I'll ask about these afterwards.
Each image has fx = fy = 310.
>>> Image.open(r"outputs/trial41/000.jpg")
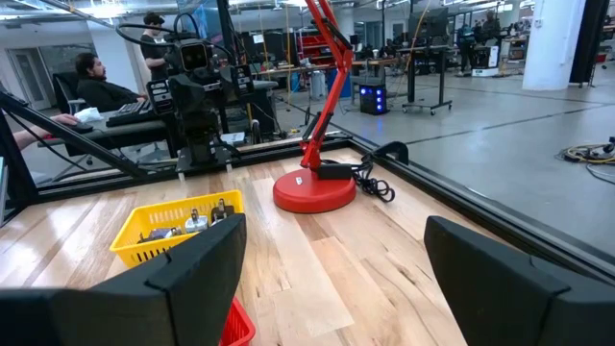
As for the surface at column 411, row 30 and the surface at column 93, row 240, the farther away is the surface at column 411, row 30.
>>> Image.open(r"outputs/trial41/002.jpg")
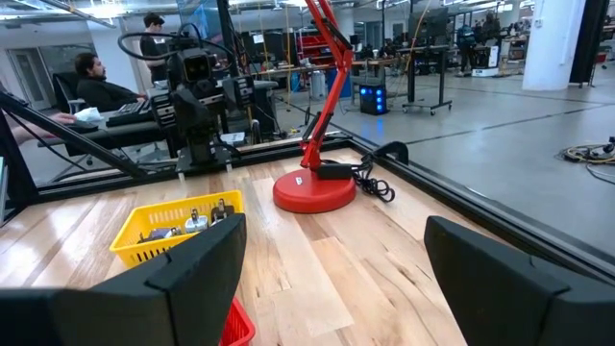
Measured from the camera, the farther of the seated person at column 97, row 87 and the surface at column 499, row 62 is the surface at column 499, row 62.
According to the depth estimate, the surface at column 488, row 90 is 536 centimetres from the camera.
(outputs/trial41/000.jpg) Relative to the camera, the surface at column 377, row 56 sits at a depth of 465 centimetres.
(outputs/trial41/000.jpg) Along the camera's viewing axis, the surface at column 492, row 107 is 460 centimetres out.
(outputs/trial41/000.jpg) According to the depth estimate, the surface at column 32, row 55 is 383 centimetres from the camera.
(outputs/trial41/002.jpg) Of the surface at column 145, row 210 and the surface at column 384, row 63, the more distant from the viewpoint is the surface at column 384, row 63.
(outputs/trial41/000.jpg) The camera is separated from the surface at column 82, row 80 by 285 centimetres.
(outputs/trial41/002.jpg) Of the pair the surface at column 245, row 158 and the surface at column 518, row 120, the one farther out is the surface at column 518, row 120.
